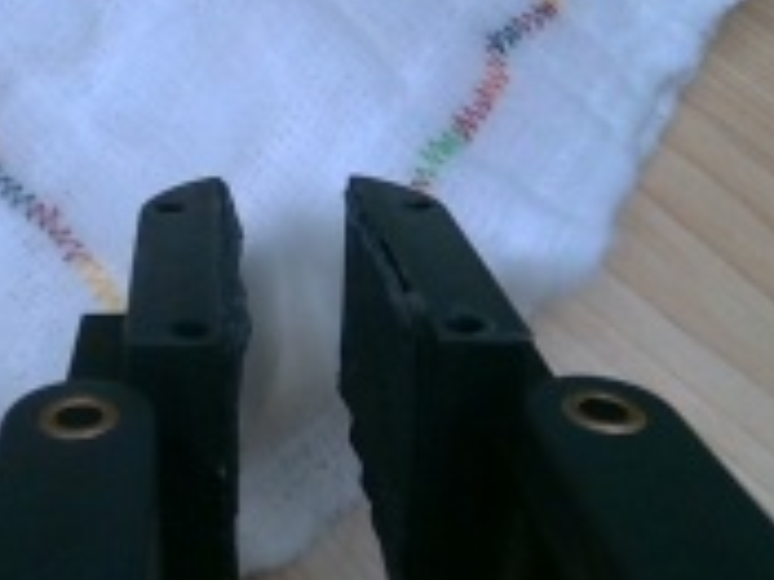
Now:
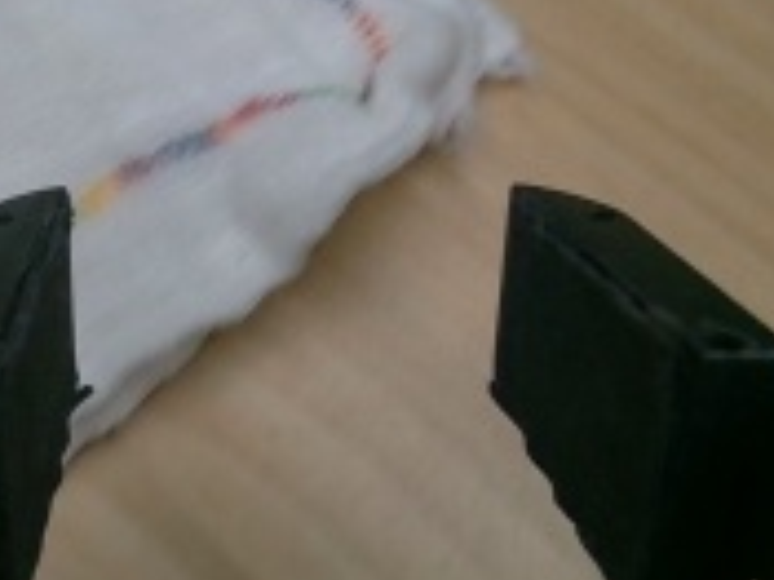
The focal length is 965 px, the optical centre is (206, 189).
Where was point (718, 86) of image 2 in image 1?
out of view
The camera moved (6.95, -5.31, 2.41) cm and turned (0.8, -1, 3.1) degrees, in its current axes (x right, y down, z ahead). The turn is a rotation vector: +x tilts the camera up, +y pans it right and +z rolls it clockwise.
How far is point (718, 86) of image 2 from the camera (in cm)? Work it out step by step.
In image 1: out of view, so can't triangulate
Estimated depth: about 20.7 cm
